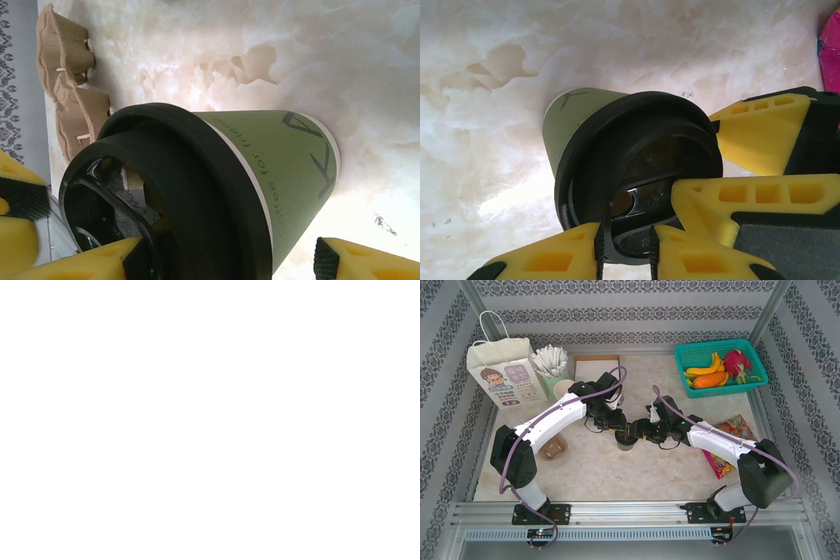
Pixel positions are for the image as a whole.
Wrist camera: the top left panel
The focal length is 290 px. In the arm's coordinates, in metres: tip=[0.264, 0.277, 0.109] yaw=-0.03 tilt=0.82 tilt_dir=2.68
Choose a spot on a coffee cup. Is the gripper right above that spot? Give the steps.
Coffee cup: pixel (289, 177)
Going straight down, the gripper lands at: (233, 251)
Error right in the image ≈ 0.005 m
Error up in the image ≈ 0.021 m
Image right, in the arm's axes = (cos(yaw), sin(yaw)) = (cos(-0.03), sin(-0.03)) = (1.000, -0.030)
Image up, in the arm's axes = (-sin(yaw), cos(yaw)) = (0.030, 1.000)
Move = error right * image right + error up * image up = 0.005 * (1.000, -0.030) + 0.021 * (0.030, 1.000) = (0.006, 0.021) m
Target = tip + move = (0.264, 0.277) + (0.006, 0.021) = (0.270, 0.298) m
Length of the move = sqrt(0.006^2 + 0.021^2) = 0.022 m
Lined up (within 0.02 m)? 0.022 >= 0.02, so no
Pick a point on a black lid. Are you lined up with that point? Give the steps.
Black lid: pixel (181, 207)
Going straight down, the gripper lands at: (233, 251)
Error right in the image ≈ 0.002 m
Error up in the image ≈ 0.022 m
Image right, in the arm's axes = (cos(yaw), sin(yaw)) = (cos(-0.03), sin(-0.03)) = (1.000, -0.030)
Image up, in the arm's axes = (-sin(yaw), cos(yaw)) = (0.030, 1.000)
Move = error right * image right + error up * image up = 0.002 * (1.000, -0.030) + 0.022 * (0.030, 1.000) = (0.003, 0.022) m
Target = tip + move = (0.264, 0.277) + (0.003, 0.022) = (0.267, 0.299) m
Length of the move = sqrt(0.003^2 + 0.022^2) = 0.022 m
Lined up (within 0.02 m)? 0.022 >= 0.02, so no
